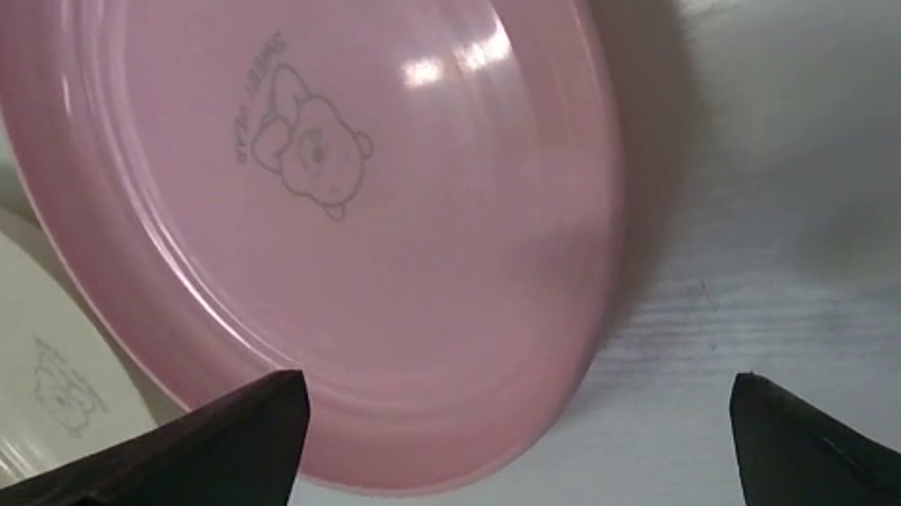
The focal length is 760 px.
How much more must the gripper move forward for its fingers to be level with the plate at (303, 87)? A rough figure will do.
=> 9 centimeters
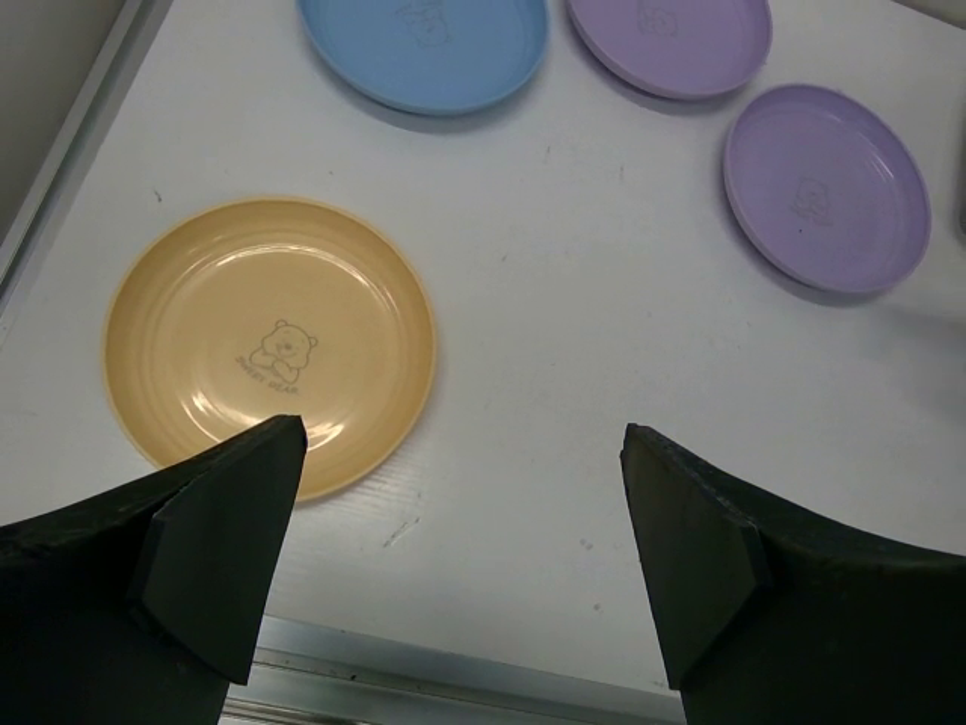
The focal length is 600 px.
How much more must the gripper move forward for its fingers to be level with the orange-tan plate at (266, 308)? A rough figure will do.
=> 19 centimeters
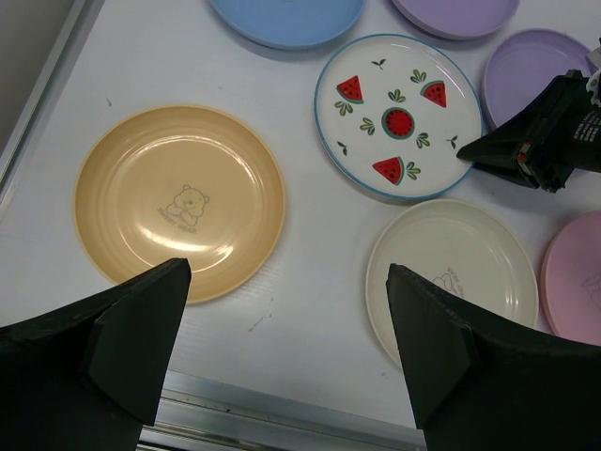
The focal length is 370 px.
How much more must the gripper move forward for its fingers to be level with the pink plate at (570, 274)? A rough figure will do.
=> 16 centimeters
